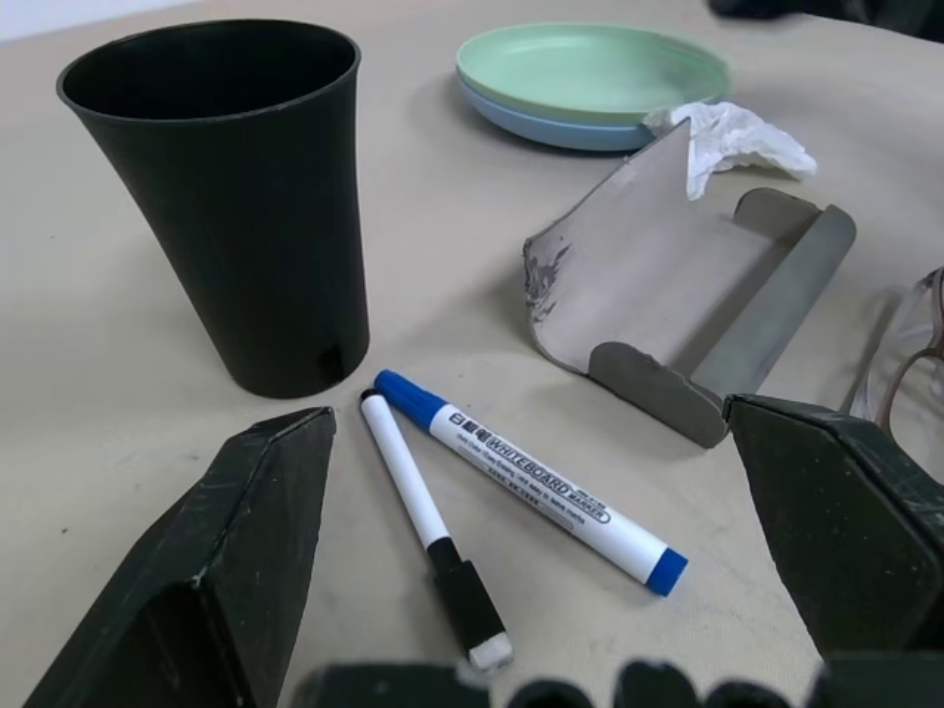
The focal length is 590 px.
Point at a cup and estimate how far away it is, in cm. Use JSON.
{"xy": [227, 191], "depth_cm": 14.5}
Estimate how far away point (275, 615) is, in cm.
7.2
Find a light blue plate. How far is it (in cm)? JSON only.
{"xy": [547, 132], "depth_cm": 33.1}
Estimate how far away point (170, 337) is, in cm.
22.9
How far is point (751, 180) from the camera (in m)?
0.322
